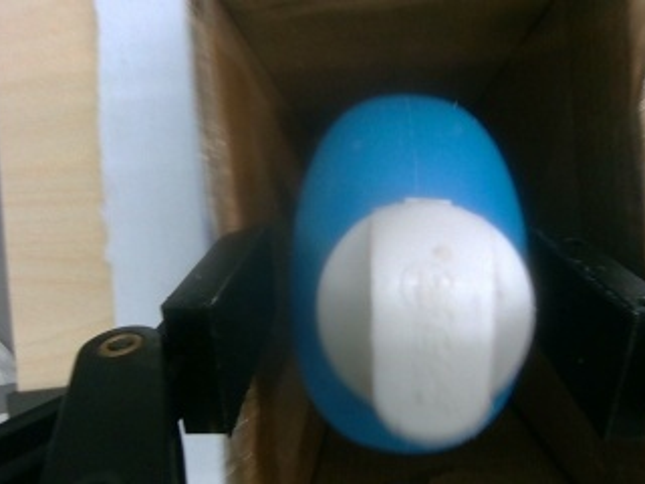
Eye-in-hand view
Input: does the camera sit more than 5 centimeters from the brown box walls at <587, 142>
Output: Yes.
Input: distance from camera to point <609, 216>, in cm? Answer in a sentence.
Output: Point <609, 216> sits about 9.4 centimeters away.
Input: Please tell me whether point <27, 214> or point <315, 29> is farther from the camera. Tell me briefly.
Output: Point <27, 214>, by depth.
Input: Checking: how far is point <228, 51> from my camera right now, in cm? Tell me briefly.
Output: Approximately 11.3 centimeters.
